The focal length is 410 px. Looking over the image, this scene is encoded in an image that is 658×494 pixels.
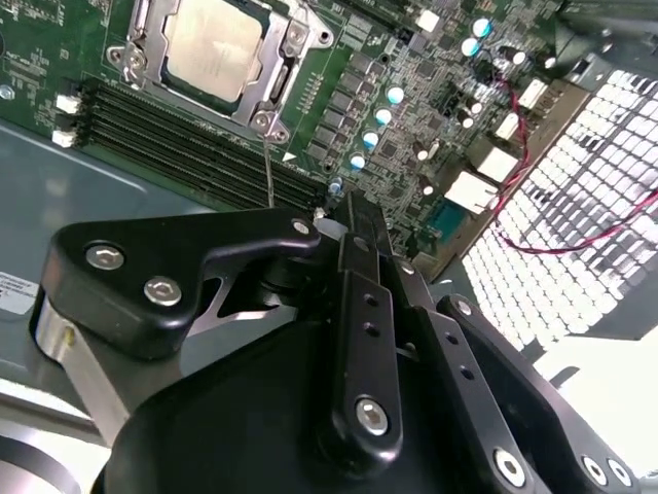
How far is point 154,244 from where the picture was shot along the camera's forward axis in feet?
0.270

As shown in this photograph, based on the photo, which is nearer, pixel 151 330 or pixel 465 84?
pixel 151 330

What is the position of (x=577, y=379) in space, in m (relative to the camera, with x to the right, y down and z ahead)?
(0.082, 0.044, 0.133)

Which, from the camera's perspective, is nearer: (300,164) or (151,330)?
(151,330)

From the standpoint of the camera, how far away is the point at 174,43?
0.200 metres

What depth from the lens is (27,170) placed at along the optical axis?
8.35 inches

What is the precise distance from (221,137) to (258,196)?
4.0cm

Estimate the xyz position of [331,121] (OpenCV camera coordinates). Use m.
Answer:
(0.002, -0.066, 0.218)

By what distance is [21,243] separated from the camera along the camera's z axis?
0.576 ft

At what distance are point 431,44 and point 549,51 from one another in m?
0.058

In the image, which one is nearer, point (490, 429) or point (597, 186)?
point (490, 429)

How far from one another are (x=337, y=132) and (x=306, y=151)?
2.1 cm

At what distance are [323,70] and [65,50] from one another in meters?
0.135

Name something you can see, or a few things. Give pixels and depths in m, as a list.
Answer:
- cpu (212, 46): 0.199 m
- metal socket bracket (276, 103): 0.217 m

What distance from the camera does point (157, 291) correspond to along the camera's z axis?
72 mm

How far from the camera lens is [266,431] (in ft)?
0.199

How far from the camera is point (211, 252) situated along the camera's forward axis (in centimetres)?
8.8

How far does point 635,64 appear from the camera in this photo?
6.31 inches
